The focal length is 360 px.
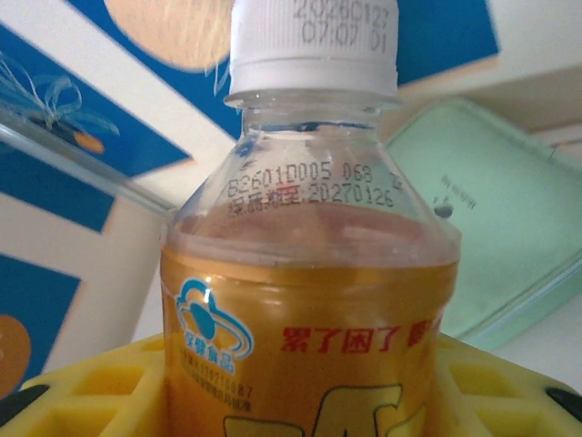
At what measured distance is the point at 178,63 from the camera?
1.607ft

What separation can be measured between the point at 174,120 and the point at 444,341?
0.615 metres

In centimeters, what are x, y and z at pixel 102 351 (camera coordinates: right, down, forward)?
(-42.4, 30.2, 80.3)

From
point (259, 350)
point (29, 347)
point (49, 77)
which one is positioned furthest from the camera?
point (29, 347)

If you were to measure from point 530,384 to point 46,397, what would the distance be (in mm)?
85

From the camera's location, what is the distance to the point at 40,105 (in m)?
0.648

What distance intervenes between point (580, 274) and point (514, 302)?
0.062 meters

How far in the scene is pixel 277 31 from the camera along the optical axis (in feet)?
0.197

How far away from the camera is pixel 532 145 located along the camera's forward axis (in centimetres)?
36.6

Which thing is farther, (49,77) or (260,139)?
(49,77)

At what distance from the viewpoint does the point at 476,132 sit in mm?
405

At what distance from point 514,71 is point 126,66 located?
50.6 centimetres

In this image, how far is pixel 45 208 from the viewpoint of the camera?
0.745 meters

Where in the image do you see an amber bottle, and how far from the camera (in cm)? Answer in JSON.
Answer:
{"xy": [309, 300], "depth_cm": 4.9}

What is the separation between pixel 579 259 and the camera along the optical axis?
299 mm

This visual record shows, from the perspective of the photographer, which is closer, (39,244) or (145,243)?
(39,244)

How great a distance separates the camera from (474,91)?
0.435 m

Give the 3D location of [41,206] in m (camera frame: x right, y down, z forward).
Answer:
(-0.518, -0.026, 0.739)
